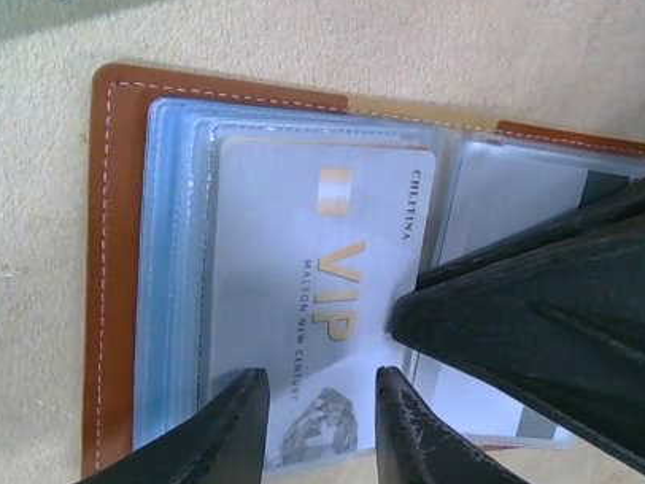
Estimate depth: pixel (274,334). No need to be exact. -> Approx. 15 cm
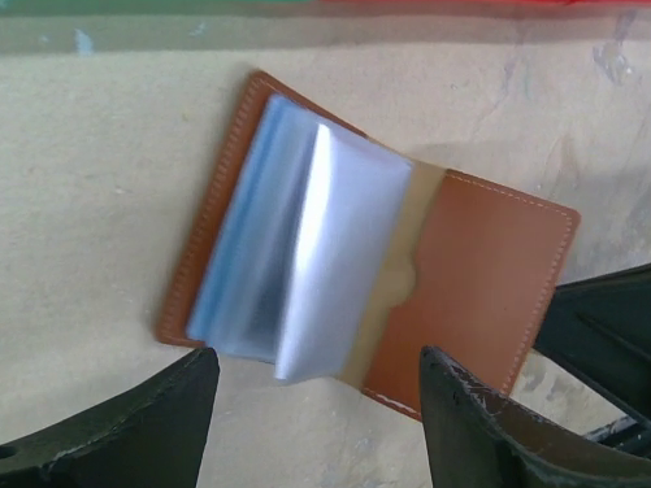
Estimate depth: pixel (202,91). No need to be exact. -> Approx. 18 cm
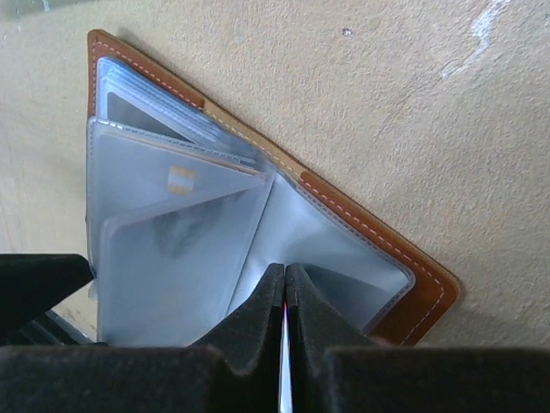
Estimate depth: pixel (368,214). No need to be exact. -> Approx. 13 cm
